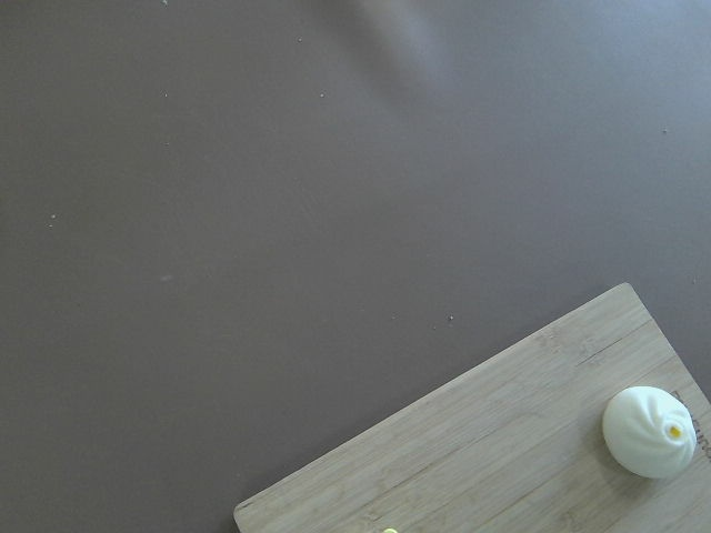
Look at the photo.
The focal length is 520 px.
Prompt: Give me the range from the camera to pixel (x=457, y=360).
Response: It's 37.8 centimeters away.

